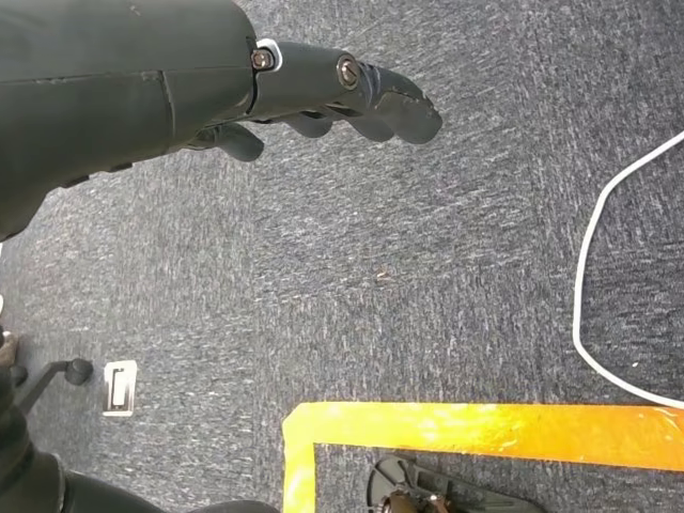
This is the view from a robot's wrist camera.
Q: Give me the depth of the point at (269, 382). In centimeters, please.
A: I'd estimate 63.4 centimeters.
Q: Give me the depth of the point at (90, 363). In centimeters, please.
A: I'd estimate 83.7 centimeters.
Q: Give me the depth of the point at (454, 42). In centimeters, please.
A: I'd estimate 62.2 centimeters.
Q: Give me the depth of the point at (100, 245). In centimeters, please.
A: I'd estimate 89.1 centimeters.
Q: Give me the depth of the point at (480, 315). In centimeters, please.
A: I'd estimate 52.7 centimeters.
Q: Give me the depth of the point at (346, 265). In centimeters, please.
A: I'd estimate 61.6 centimeters.
